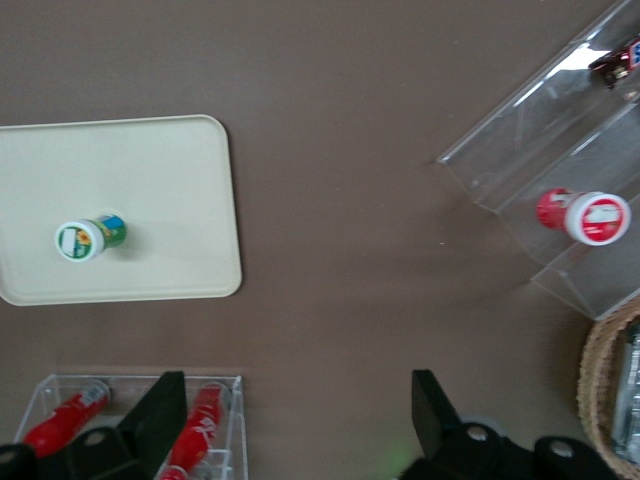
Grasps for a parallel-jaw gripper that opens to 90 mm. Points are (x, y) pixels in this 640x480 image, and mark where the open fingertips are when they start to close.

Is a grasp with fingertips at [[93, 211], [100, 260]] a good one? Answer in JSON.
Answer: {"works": true}

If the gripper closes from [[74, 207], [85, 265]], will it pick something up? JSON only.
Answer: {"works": true}

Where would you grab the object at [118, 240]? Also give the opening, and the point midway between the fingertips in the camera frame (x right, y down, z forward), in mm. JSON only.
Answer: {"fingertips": [[78, 211], [101, 262]], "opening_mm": 74, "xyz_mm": [-322, -4, 525]}

